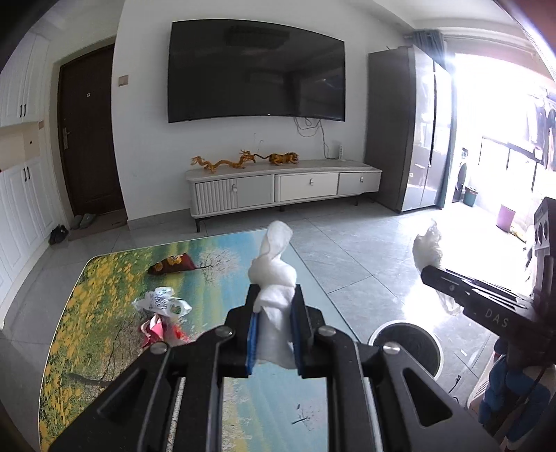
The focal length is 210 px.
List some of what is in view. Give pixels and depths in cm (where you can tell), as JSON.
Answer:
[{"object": "white printed wrapper", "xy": [161, 300], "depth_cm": 29.7}, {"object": "crumpled white tissue", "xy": [274, 274], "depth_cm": 11.5}, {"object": "white TV cabinet", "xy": [278, 187], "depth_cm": 163.4}, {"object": "table", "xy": [87, 313]}, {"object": "dark red snack bag", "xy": [172, 264], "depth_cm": 41.6}, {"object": "clear plastic bag", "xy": [426, 248]}]

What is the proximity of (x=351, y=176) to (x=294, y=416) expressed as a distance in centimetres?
195.2

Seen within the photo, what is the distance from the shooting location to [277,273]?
115 mm

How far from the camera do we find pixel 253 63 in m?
1.282

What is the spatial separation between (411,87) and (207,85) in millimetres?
1769

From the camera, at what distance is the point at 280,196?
168.1 cm

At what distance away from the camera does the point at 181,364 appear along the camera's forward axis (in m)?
0.061

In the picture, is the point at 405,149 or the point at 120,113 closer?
the point at 120,113

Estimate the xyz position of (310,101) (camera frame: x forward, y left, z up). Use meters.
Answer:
(1.613, -0.315, 1.182)

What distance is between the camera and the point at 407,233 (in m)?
1.575

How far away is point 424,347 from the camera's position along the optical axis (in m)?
0.473

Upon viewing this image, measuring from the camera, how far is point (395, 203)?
1.925 meters

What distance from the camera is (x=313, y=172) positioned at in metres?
1.691

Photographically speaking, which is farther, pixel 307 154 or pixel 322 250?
pixel 307 154

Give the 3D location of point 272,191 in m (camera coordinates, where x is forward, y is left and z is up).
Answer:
(1.630, 0.019, 0.333)

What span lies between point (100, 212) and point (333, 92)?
2798 mm

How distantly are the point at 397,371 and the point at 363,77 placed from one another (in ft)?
8.465

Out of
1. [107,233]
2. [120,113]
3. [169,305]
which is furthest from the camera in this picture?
[107,233]
